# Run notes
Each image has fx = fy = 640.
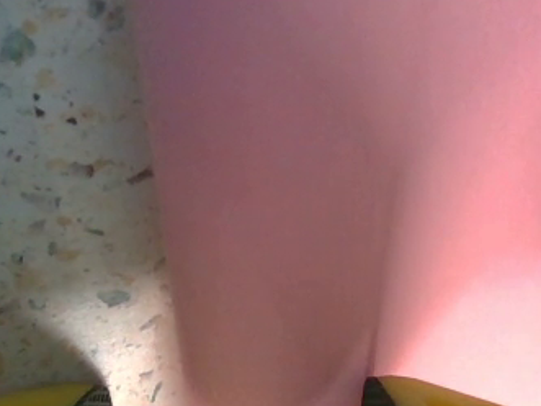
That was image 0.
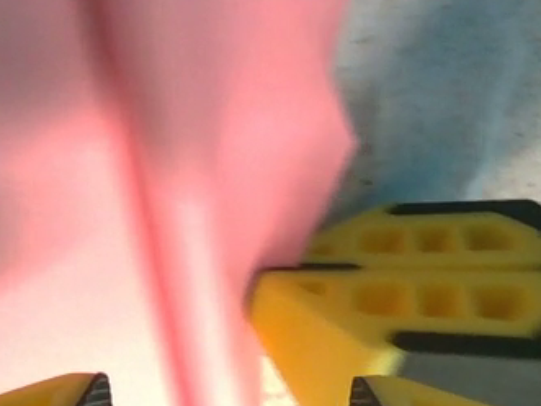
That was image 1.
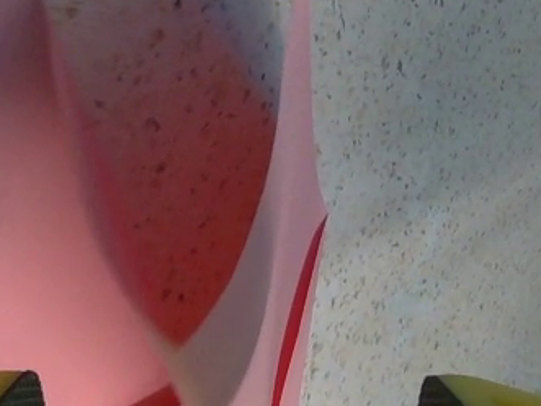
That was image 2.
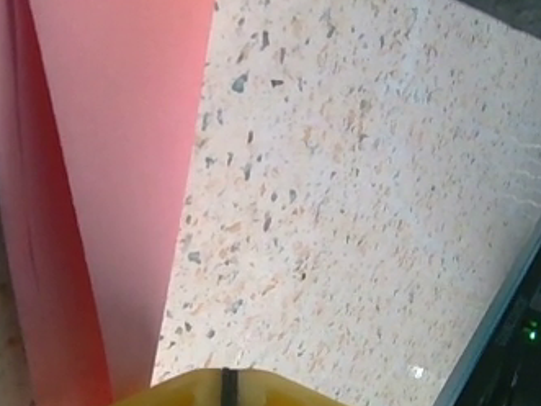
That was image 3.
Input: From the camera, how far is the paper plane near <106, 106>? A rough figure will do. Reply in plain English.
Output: Depth: 0.09 m.
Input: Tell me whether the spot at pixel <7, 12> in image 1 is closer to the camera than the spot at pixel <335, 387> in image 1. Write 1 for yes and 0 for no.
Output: 1
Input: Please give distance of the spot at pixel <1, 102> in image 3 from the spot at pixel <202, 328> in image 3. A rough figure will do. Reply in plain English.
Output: They're about 0.07 m apart.
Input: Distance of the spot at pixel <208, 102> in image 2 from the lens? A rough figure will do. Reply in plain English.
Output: 0.15 m, roughly.
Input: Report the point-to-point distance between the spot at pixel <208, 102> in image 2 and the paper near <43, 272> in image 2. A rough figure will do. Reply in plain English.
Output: Somewhere around 0.06 m.
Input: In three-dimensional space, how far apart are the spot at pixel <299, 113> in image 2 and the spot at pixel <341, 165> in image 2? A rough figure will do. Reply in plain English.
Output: About 0.03 m.
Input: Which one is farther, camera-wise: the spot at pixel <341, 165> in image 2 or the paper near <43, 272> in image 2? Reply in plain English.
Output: The farther one is the spot at pixel <341, 165> in image 2.
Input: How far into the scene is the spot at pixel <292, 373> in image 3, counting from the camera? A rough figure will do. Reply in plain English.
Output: Looks like 0.17 m.
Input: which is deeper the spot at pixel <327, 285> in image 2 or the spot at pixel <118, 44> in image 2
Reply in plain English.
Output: It would be the spot at pixel <327, 285> in image 2.
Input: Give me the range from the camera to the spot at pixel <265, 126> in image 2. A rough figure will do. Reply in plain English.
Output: 0.17 m from the camera.
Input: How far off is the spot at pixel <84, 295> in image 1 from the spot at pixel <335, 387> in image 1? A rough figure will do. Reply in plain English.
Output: Roughly 0.05 m in a straight line.
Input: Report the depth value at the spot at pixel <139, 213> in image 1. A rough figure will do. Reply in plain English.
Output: It's about 0.12 m away.
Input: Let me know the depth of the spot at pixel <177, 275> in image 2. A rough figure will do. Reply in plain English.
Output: The camera is 0.16 m from the spot at pixel <177, 275> in image 2.
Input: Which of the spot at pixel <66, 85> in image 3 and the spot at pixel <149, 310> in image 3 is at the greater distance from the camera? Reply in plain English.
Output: the spot at pixel <149, 310> in image 3
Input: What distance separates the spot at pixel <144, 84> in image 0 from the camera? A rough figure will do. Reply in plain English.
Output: The camera is 0.07 m from the spot at pixel <144, 84> in image 0.
